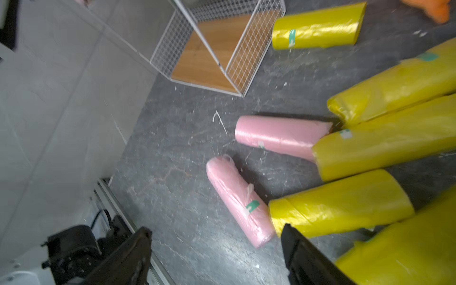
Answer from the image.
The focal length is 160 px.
If the camera were centred on the yellow roll near 366,200 and should pan to centre the stray pink roll near 247,208, which pan direction would be an error, right or left?
1) left
2) right
2
If the stray pink roll near 247,208 were nudged slightly to the right from the camera's view, would the stray pink roll near 247,208 and the yellow roll near 366,200 end up closer together or further apart?
1) closer together
2) further apart
1
